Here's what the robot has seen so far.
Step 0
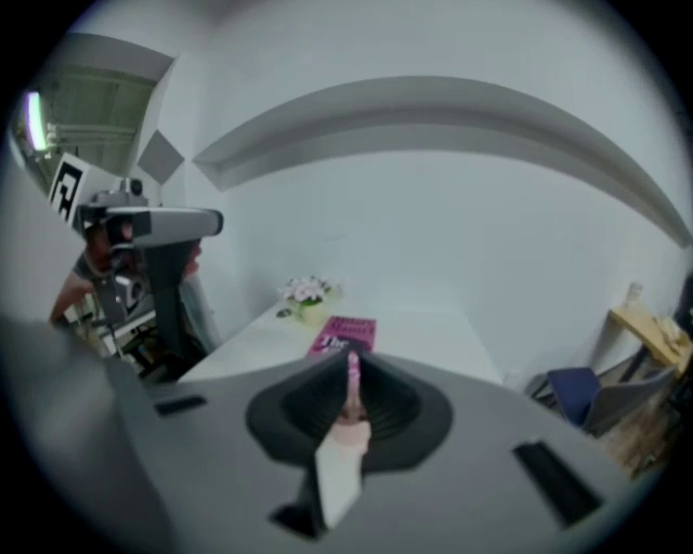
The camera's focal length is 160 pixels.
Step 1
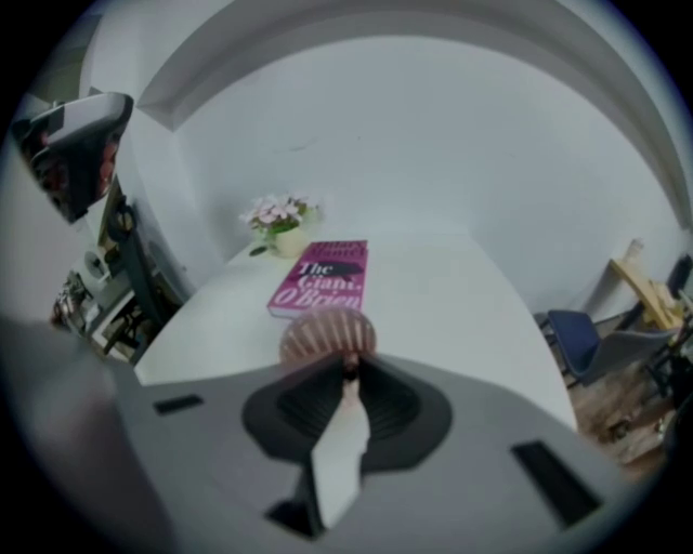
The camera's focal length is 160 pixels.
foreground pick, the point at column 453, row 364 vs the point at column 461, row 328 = point at column 453, row 364
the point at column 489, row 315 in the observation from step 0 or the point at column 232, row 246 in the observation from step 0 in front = point at column 489, row 315 in the observation from step 0
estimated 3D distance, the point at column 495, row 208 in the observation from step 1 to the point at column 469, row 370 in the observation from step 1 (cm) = 49
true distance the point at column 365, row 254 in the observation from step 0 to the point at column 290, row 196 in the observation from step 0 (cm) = 37
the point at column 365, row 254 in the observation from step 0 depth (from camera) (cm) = 58
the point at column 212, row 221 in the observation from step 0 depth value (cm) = 11
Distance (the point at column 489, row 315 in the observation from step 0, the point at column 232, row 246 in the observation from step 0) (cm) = 122
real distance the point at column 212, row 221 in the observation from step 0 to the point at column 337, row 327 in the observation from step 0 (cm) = 47
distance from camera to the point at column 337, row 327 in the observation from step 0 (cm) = 52
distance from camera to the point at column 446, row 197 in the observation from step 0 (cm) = 45
